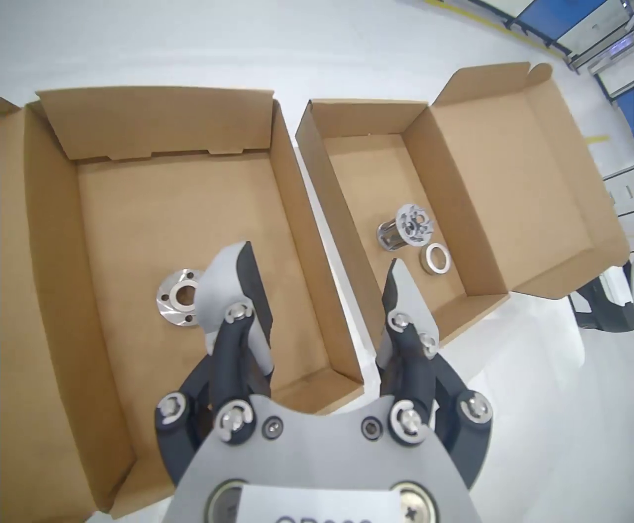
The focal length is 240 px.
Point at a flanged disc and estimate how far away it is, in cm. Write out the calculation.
Pixel: (178, 301)
Edge pixels: (176, 325), (179, 270)
Size in pixels = √((179 - 176)² + (325 - 270)²) = 55 px
Actual size ≈ 5.4 cm
Depth = focal length × actual size / size in pixels = 240 × 5.4 / 55 = 23.6 cm
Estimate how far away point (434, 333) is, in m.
0.09
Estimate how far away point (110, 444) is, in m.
0.17
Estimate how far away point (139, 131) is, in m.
0.23
